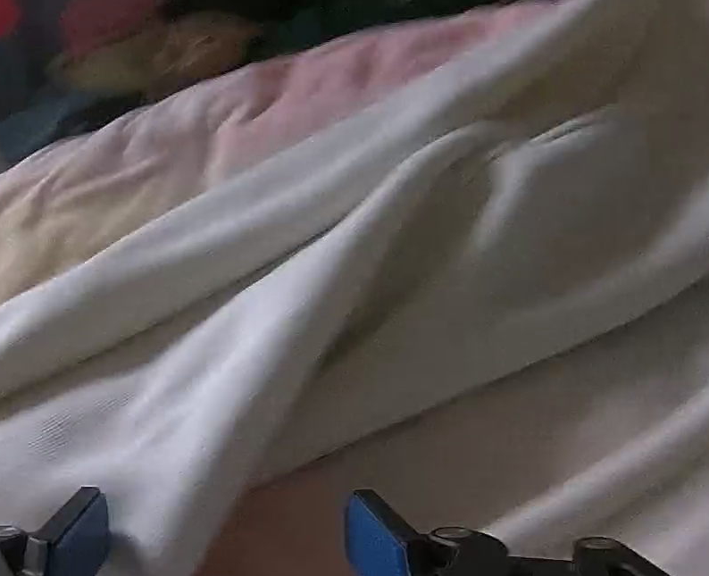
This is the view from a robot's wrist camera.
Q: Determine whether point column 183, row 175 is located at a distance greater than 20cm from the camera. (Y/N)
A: Y
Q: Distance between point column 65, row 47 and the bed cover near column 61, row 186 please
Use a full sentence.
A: distance from point column 65, row 47 to the bed cover near column 61, row 186 is roughly 99.0cm
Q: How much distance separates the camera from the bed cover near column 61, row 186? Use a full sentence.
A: The range from the camera to the bed cover near column 61, row 186 is 33.1cm.
